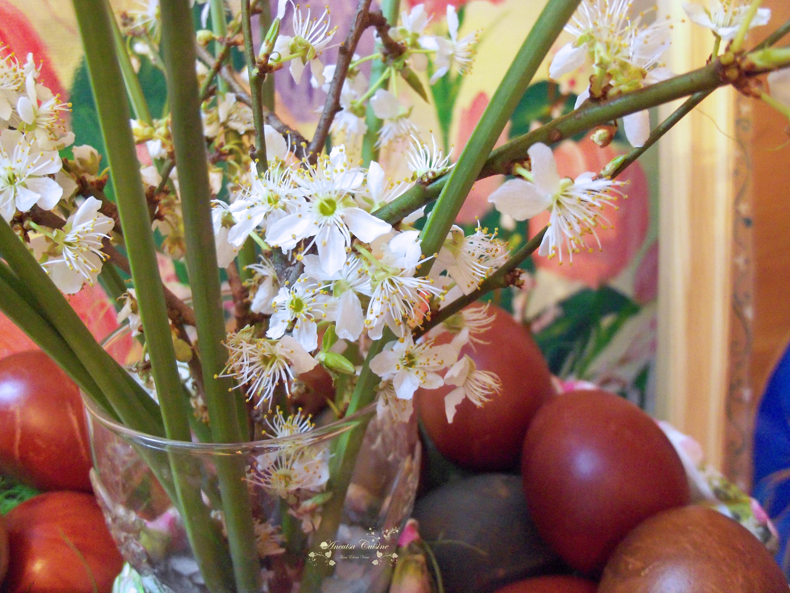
How long is the blossom petal at [520, 199] please? Give it in centimetres.
1.2 centimetres
Find the depth of the glass vase rim.
[A] 8.7 centimetres
[B] 17.1 centimetres
[B]
What distance separates the glass vase rim at [222, 447] from the blossom petal at [520, 199]?
[A] 8.3 centimetres
[B] 31.0 centimetres
[C] 60.0 centimetres
[D] 16.0 centimetres
[A]
width of the blossom petal at [520, 199]? Give it in centimetres.
0.8 centimetres
From this photo, how wide is the cherry blossom flower at [558, 202]?
[A] 2.2 centimetres
[B] 3.9 centimetres
[A]
